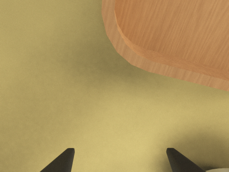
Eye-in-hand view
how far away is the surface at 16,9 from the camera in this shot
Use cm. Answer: About 13.9 cm.
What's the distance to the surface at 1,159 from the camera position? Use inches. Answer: About 8.3 in.
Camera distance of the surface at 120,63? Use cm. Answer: About 15.8 cm.
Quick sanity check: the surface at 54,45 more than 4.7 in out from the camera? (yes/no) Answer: Yes.
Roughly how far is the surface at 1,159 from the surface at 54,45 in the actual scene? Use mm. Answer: About 160 mm.
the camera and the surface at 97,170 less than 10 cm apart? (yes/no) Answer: No.
